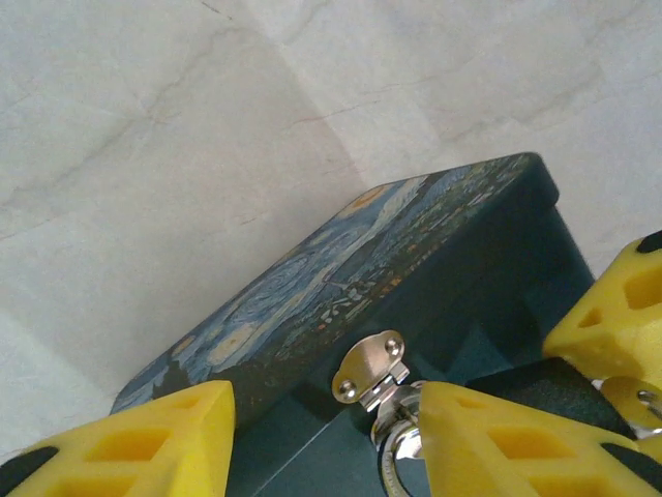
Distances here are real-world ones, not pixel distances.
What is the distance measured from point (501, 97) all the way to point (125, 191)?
0.242 meters

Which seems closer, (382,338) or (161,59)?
(382,338)

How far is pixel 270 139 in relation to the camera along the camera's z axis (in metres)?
0.225

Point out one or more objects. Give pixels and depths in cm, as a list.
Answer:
- tabletop (155, 123): 20.6 cm

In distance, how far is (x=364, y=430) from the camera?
10.5 cm

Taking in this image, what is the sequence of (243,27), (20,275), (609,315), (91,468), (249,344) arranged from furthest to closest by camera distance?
(243,27), (20,275), (249,344), (609,315), (91,468)

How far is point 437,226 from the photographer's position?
5.01 inches

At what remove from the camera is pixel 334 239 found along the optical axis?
0.192 m

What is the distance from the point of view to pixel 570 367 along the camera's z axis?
0.102 m

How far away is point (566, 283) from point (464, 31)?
20.6 centimetres

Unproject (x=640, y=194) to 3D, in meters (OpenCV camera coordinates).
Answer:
(0.249, -0.044, 0.316)

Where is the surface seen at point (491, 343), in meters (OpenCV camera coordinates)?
(0.049, 0.027, 0.118)

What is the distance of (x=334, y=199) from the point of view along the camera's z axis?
0.236 metres

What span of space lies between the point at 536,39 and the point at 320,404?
302mm

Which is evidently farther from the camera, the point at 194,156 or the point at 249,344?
the point at 194,156

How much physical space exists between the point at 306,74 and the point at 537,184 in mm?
154

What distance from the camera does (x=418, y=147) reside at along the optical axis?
0.254 m

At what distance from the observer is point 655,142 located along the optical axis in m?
0.321
